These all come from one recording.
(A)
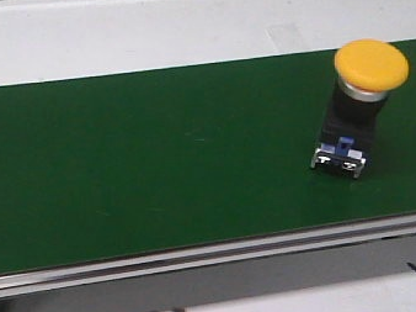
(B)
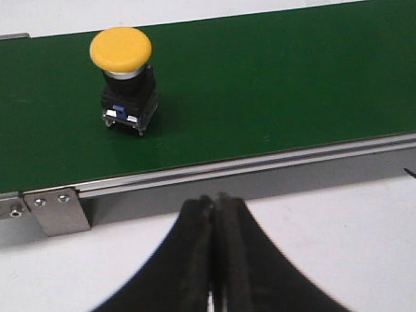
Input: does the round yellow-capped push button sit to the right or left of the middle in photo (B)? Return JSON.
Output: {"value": "left"}
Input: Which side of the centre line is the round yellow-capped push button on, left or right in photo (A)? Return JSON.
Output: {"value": "right"}
